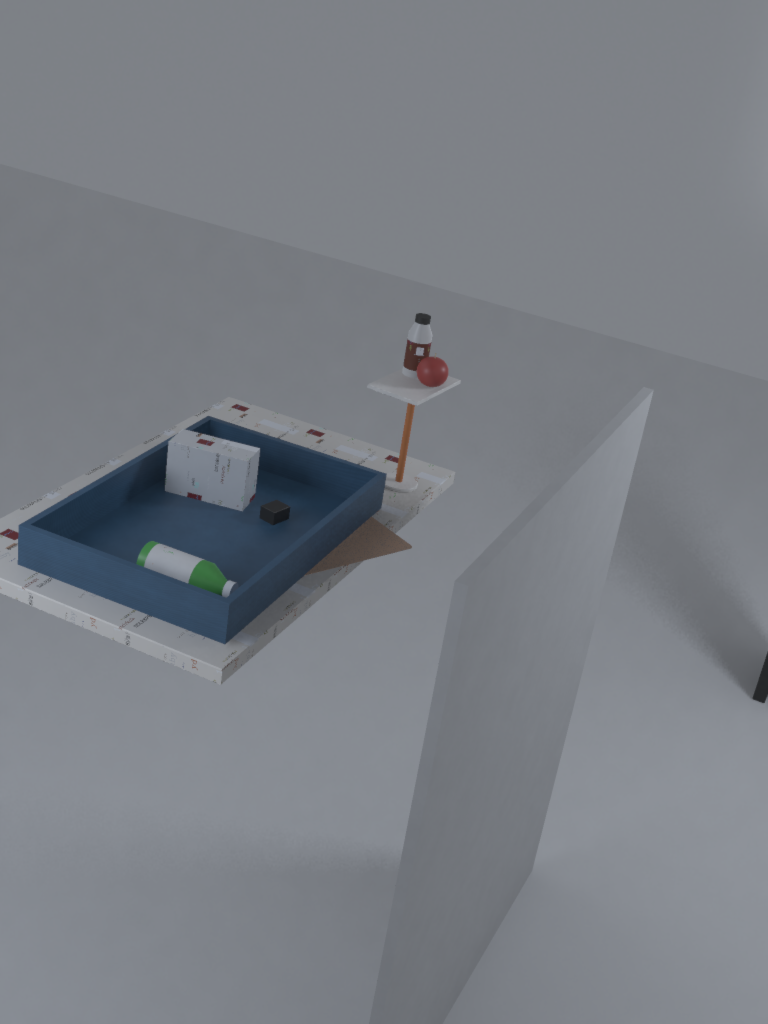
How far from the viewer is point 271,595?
7.250ft

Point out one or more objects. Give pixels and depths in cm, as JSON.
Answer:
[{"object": "box", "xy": [212, 469], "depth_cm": 247.4}, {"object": "block", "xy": [274, 512], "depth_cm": 245.0}]

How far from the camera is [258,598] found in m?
2.162

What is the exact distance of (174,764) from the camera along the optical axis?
3257 mm

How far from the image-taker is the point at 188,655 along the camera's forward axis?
205.3 cm

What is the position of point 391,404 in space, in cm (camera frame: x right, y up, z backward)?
(3.1, 44.7, -552.5)

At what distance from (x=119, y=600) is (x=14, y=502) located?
90.70 inches

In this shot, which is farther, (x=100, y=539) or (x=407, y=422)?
(x=407, y=422)

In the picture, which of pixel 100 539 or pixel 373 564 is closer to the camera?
pixel 100 539

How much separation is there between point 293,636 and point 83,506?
1585mm

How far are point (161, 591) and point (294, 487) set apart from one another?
0.565 m

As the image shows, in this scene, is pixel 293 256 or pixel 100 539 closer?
pixel 100 539

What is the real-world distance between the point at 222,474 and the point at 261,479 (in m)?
0.165

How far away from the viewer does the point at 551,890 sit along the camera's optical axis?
305.1 centimetres

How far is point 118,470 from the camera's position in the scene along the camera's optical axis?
2412mm

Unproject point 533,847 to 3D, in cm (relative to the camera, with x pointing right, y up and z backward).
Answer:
(33.8, -75.9, -300.8)

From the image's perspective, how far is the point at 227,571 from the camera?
229.0 cm

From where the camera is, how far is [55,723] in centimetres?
333.3
